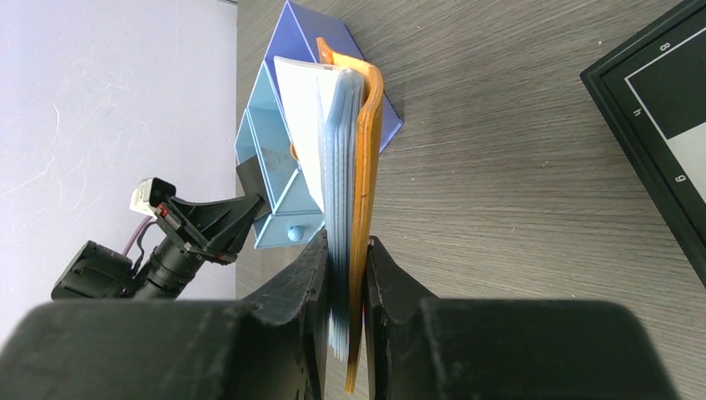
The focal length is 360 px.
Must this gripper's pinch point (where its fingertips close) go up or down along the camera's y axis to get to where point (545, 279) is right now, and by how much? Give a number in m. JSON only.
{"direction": "down", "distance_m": 0.032}

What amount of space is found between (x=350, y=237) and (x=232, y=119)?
0.770 meters

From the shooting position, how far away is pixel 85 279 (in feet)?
1.264

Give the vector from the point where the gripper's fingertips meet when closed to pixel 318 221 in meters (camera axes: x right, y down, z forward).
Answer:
(-0.041, 0.007, 0.281)

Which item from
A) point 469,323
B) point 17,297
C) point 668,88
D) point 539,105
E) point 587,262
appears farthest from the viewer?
point 17,297

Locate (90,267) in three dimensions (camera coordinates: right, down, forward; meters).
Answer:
(-0.288, 0.072, 0.388)

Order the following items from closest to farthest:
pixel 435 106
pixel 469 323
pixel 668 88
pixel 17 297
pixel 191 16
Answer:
1. pixel 469 323
2. pixel 668 88
3. pixel 435 106
4. pixel 17 297
5. pixel 191 16

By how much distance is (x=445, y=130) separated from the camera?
0.290m

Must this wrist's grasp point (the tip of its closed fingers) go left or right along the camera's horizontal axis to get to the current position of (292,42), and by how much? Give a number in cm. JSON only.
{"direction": "left", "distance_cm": 6.6}

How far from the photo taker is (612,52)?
0.178 meters

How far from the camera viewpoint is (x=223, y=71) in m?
0.785

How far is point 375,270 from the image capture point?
10.2 cm

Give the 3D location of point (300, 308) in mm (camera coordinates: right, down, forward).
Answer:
(-11, 22, 73)

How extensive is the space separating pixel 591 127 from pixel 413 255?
0.559 ft

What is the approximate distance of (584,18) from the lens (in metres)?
0.206

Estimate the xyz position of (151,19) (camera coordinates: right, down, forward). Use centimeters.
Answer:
(-40.2, -35.8, 70.2)

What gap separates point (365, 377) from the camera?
381 mm

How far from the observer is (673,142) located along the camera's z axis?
0.521 ft

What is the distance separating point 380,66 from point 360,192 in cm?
29.0

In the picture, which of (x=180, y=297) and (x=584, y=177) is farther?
(x=180, y=297)

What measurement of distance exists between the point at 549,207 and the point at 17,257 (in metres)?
0.799

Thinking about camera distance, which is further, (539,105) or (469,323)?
(539,105)

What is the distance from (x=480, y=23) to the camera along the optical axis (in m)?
0.262

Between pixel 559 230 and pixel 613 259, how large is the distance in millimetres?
32

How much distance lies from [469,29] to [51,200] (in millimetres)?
729

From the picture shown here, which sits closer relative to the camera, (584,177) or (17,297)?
(584,177)

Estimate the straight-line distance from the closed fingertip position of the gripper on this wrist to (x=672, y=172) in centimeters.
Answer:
14.9
